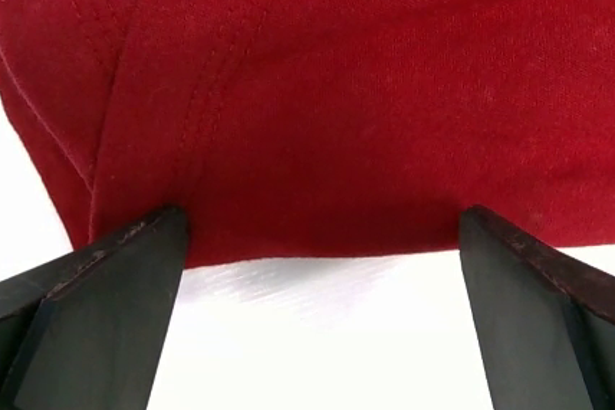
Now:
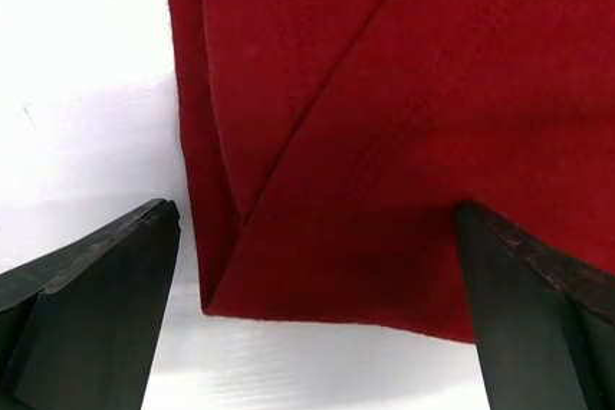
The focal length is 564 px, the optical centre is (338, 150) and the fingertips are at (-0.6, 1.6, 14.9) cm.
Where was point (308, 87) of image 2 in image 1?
[109, 34]
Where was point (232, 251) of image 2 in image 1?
[89, 214]
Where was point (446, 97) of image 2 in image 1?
[260, 18]
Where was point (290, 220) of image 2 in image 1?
[140, 173]
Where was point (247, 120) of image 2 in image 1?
[54, 82]
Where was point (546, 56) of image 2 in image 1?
out of view
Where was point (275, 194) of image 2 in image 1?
[115, 150]
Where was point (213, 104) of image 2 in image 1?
[10, 73]
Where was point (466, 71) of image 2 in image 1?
out of view
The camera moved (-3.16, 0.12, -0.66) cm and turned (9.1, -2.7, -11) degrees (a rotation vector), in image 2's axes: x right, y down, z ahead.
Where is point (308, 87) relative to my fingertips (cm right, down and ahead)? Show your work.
Same point in image 1: (109, 34)
Lens distortion: small
With the camera's turn undone = (109, 34) rotated by (-9.1, 2.7, 11) degrees = (161, 89)
Shift in x = 161 - 308 = -147 px
Pixels from centre = 161 - 338 = -177 px
Depth = (focal length * move right - pixels from centre * move ahead) / shift = (564 * (-3.16) - (-177) * (-0.66)) / (-147) = (-1782.24 - 116.82) / (-147) = -1899.06 / (-147) = 12.9 cm
Right of the camera = (x - centre x) * depth / focal length = (308 - 338) * 12.9 / 564 = -0.7 cm
Down from the camera = (y - centre y) * depth / focal length = (87 - 150) * 12.9 / 564 = -1.4 cm
Offset = (right, down, depth) - fingertips = (-0.7, -1.4, 12.9) - (-0.6, 1.6, 14.9) = (-0.1, -3.0, -2.0) cm
Would closing now pinch that exact spot? no
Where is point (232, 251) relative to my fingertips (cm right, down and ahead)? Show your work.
Same point in image 1: (89, 214)
Lens distortion: small
With the camera's turn undone = (89, 214) rotated by (-9.1, 2.7, 11) degrees = (98, 257)
Shift in x = 98 - 232 = -134 px
Pixels from centre = 98 - 338 = -240 px
Depth = (focal length * move right - pixels from centre * move ahead) / shift = (564 * (-3.16) - (-240) * (-0.66)) / (-134) = (-1782.24 - 158.4) / (-134) = -1940.64 / (-134) = 14.5 cm
Right of the camera = (x - centre x) * depth / focal length = (232 - 338) * 14.5 / 564 = -2.7 cm
Down from the camera = (y - centre y) * depth / focal length = (251 - 150) * 14.5 / 564 = 2.6 cm
Offset = (right, down, depth) - fingertips = (-2.7, 2.6, 14.5) - (-0.6, 1.6, 14.9) = (-2.1, 1.0, -0.4) cm
Would closing now pinch that exact spot? maybe
